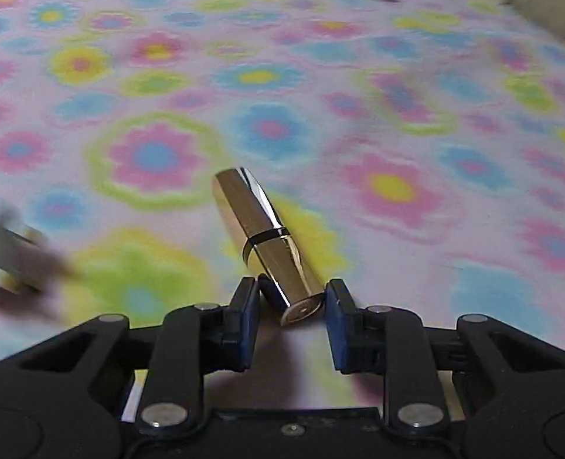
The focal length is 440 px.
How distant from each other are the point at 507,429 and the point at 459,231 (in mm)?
161

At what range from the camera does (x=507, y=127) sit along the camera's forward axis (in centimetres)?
27.9

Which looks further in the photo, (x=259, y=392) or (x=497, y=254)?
(x=497, y=254)

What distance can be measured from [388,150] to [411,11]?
1.065ft

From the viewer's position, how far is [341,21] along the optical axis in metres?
0.40

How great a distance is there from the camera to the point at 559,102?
12.73 inches

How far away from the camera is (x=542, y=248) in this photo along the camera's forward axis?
0.640 ft

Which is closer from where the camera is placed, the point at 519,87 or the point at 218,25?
the point at 519,87

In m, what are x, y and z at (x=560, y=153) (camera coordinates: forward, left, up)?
(0.267, -0.200, 0.050)

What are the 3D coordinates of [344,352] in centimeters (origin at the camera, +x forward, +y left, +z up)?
(10.0, -1.4, -2.9)

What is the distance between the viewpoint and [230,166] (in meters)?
0.21

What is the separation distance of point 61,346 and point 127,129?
176mm

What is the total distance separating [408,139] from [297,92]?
75 mm

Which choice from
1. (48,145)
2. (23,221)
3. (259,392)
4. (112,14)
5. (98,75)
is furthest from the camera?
(112,14)

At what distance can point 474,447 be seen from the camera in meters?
0.05

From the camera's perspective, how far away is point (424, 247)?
0.630 feet

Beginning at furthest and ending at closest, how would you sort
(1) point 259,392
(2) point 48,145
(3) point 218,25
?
(3) point 218,25 > (2) point 48,145 > (1) point 259,392

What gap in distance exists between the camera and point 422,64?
0.32m

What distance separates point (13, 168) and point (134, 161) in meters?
0.07

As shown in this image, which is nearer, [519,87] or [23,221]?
[23,221]

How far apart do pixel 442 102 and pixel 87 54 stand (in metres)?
0.28

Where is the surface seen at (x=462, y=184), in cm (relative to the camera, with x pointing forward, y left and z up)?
(22.6, -9.9, 2.4)

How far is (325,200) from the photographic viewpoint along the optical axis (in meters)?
0.21
